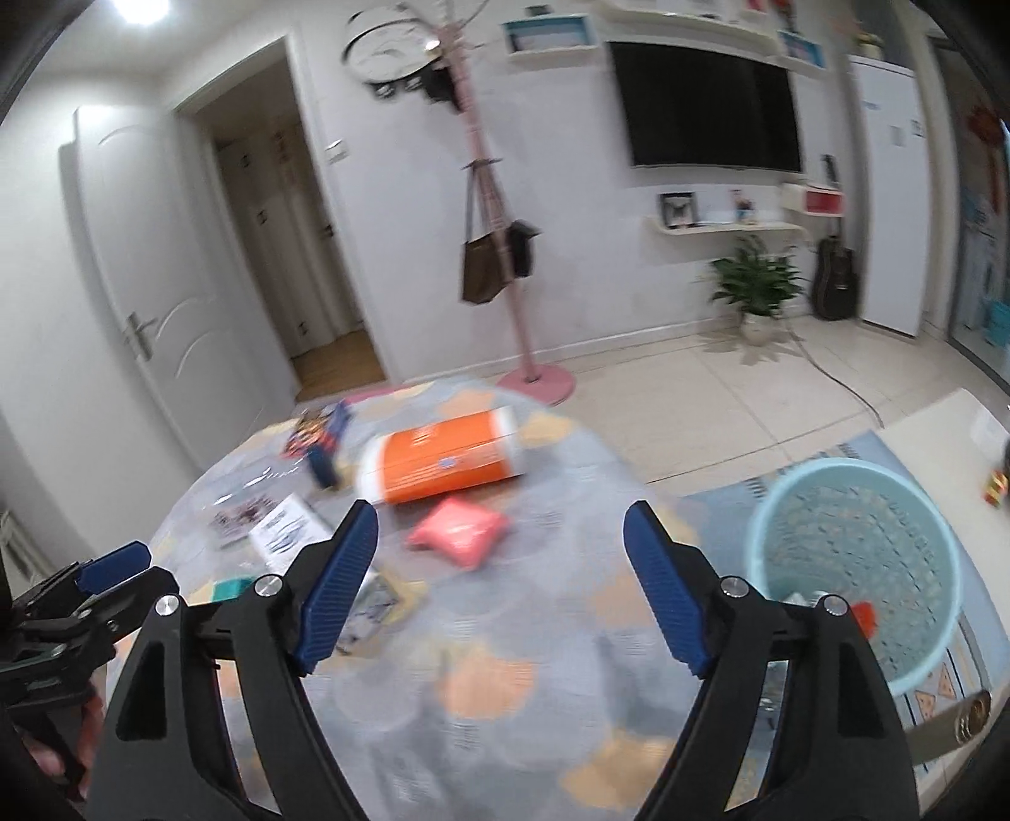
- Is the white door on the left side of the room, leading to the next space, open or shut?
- open
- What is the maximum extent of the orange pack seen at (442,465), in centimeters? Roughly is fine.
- 12 cm
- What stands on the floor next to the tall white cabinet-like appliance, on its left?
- a guitar
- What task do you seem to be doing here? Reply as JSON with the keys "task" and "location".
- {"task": "clearing up scattered items with a gripper", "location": "a cloth-covered table"}
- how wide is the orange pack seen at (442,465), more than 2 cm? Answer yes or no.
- yes
